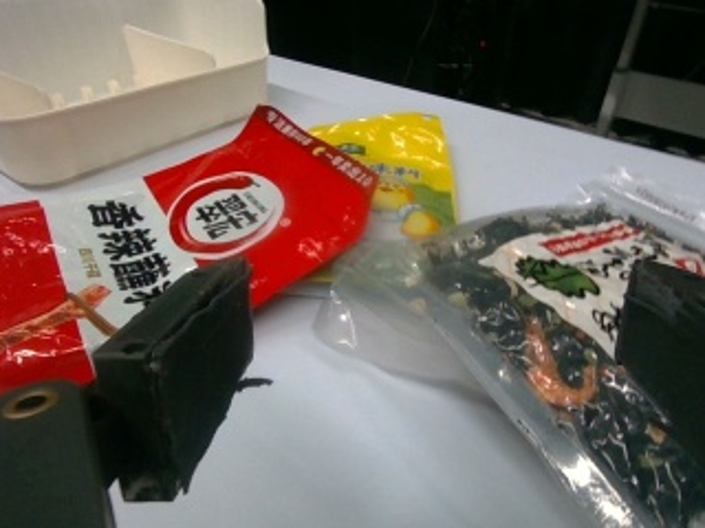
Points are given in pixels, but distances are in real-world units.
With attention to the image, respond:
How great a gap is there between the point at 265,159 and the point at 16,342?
16.6 cm

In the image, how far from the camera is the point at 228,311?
85mm

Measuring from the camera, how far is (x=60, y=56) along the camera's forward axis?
0.419 metres

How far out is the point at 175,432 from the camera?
2.72 inches

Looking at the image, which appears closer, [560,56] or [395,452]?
[395,452]

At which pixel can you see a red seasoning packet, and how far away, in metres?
(87, 254), 0.254 metres

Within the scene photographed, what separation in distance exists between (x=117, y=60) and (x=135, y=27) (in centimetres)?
3.5

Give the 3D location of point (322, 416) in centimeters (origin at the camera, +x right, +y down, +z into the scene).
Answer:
(-1.1, 6.1, 19.1)

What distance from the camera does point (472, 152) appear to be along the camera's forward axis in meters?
0.387

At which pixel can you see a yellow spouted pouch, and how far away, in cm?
(395, 163), 33.1 cm

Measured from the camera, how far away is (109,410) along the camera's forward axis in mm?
66

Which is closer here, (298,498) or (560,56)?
(298,498)

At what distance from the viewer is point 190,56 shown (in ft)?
1.316

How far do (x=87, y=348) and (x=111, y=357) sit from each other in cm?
15.6

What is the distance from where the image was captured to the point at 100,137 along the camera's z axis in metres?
0.336

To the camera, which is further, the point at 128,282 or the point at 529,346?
the point at 128,282

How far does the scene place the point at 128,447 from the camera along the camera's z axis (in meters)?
0.068

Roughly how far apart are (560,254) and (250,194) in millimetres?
174

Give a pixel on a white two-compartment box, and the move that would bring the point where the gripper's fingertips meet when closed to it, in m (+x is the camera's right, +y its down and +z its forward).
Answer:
(87,86), offset (-0.252, -0.165, 0.330)

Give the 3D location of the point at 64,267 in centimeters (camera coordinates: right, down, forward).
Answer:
(-13.9, 0.2, 24.2)
